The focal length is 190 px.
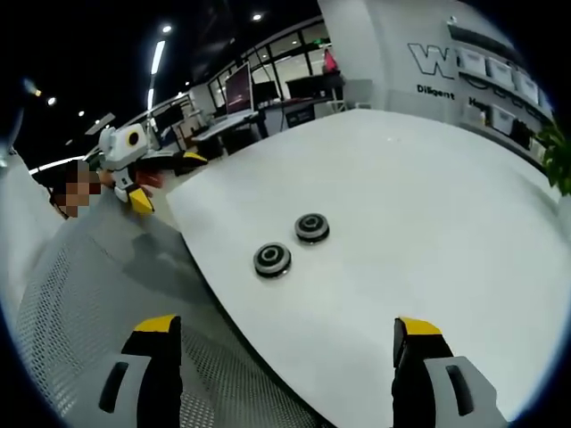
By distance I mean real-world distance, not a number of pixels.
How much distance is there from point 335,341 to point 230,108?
1039 millimetres

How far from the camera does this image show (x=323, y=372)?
0.12 m

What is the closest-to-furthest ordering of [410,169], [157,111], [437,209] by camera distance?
[437,209] < [410,169] < [157,111]

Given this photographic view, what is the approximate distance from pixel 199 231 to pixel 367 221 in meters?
0.28

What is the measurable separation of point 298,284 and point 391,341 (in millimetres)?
112

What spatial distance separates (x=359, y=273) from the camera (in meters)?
0.19

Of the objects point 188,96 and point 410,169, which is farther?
point 188,96

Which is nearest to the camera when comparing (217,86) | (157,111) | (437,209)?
(437,209)

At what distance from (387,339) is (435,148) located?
53.6cm

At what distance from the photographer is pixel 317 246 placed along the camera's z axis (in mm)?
228

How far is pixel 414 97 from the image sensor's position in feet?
2.51

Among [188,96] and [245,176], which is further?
[188,96]

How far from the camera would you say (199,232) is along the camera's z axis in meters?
0.31

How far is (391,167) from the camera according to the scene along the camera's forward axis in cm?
33.7

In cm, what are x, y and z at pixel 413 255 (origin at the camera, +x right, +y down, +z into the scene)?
(14.5, 3.3, 18.2)

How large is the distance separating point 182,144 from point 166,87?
248.4cm

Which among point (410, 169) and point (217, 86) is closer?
point (410, 169)

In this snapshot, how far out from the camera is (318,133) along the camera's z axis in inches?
24.28

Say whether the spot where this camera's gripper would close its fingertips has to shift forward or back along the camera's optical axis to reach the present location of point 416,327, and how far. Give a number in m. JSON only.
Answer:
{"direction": "back", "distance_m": 0.052}

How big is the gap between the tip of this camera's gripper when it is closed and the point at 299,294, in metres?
0.06

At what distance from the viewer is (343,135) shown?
1.806 ft

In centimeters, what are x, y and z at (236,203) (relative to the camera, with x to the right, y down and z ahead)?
(-9.7, -4.4, 34.8)

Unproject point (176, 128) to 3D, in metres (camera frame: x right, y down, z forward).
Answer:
(-2.207, -1.944, 2.884)

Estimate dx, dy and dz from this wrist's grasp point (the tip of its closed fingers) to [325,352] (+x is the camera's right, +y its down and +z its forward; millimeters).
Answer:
(28, 46, 8)

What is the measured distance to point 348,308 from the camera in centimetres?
16.0

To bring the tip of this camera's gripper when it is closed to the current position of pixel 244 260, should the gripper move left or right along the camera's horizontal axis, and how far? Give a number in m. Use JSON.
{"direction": "left", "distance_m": 0.059}

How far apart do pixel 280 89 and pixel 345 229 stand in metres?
4.35
